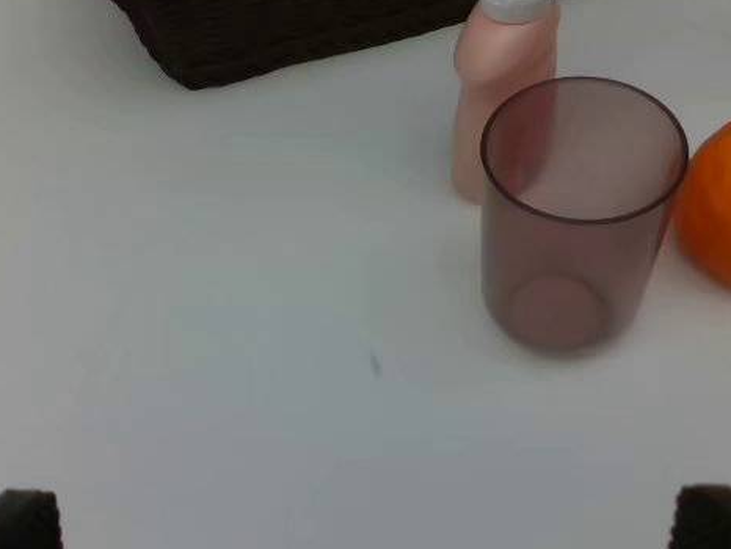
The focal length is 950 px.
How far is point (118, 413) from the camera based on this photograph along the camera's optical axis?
39.4 centimetres

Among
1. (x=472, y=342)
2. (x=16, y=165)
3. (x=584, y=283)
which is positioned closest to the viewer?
(x=584, y=283)

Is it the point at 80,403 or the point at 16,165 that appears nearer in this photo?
the point at 80,403

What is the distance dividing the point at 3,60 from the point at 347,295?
0.248 meters

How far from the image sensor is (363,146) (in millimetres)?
477

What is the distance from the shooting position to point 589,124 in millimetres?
369

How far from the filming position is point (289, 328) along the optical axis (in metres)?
0.416

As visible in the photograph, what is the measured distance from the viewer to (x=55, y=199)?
46.2 centimetres

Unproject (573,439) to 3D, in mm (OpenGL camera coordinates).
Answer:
(82, -65, -382)

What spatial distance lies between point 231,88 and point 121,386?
18.0 centimetres

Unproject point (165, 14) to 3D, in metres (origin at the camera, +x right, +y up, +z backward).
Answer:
(-0.096, 0.124, -0.456)

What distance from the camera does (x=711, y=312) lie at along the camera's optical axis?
41.4 cm

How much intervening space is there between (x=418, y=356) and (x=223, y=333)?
0.086 m

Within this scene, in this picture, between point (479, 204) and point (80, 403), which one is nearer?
point (80, 403)

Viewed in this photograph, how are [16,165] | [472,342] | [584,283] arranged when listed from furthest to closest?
[16,165] > [472,342] > [584,283]

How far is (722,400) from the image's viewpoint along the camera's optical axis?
39.0 cm

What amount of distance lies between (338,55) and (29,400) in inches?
9.54

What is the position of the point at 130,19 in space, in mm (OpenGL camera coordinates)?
(-115, 125, -468)

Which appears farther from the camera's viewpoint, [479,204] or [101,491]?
[479,204]

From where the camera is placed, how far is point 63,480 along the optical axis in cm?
37.8

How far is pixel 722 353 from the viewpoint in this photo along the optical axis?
403mm

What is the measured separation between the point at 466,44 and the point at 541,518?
0.629ft

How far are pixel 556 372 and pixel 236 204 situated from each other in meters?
0.169
